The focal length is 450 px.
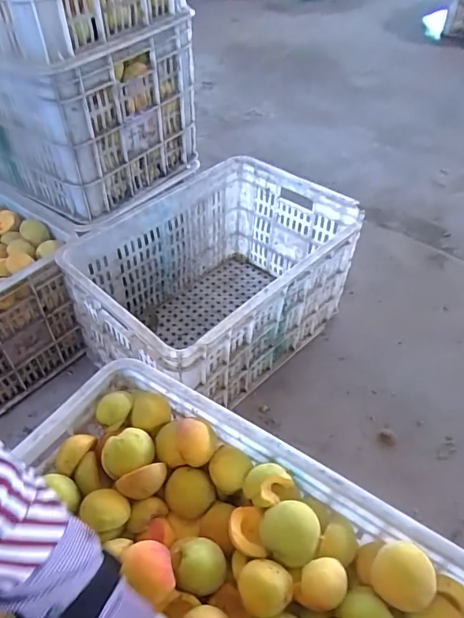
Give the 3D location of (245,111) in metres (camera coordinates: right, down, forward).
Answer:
(0.034, -0.915, 2.301)

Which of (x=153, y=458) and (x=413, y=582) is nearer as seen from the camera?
(x=413, y=582)

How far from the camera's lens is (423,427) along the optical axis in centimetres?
89.3

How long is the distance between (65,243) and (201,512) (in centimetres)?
57.0

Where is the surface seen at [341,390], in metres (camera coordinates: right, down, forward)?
(0.217, 0.183, 0.951)

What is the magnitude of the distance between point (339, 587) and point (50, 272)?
2.317 feet

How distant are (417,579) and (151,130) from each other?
0.888m

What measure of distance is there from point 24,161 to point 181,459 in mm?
747

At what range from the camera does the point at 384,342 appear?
106.1 cm

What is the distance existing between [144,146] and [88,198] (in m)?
0.166

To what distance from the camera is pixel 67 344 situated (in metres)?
0.969

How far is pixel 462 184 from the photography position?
165.7cm

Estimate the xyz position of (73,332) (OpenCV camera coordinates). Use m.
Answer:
(-0.365, 0.062, 0.969)

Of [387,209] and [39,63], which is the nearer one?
[39,63]

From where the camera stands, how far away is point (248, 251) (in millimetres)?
1246

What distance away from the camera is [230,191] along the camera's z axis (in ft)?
3.818

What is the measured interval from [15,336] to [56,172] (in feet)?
1.088

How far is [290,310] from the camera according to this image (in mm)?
900

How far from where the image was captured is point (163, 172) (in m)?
1.036

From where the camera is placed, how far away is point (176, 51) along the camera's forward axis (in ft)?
3.077

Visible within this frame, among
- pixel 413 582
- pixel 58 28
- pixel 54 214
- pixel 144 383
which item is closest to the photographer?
pixel 413 582

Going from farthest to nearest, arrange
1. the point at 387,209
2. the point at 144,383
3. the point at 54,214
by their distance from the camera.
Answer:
the point at 387,209 → the point at 54,214 → the point at 144,383

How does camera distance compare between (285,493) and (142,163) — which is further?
(142,163)
